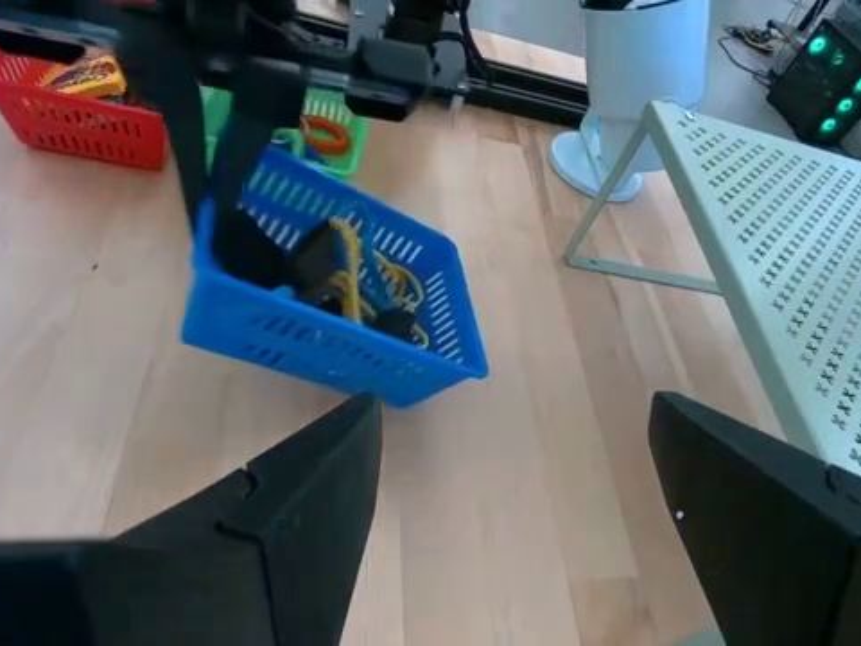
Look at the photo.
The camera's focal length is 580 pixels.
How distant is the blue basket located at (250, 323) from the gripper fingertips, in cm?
Distance is 18.1 cm.
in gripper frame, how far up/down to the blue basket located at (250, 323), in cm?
Move 3.6 cm down.
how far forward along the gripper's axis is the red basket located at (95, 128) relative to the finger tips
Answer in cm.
Close to 31.4 cm.
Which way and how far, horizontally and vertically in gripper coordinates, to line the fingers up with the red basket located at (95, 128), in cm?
Move 26.4 cm left and 3.9 cm up.
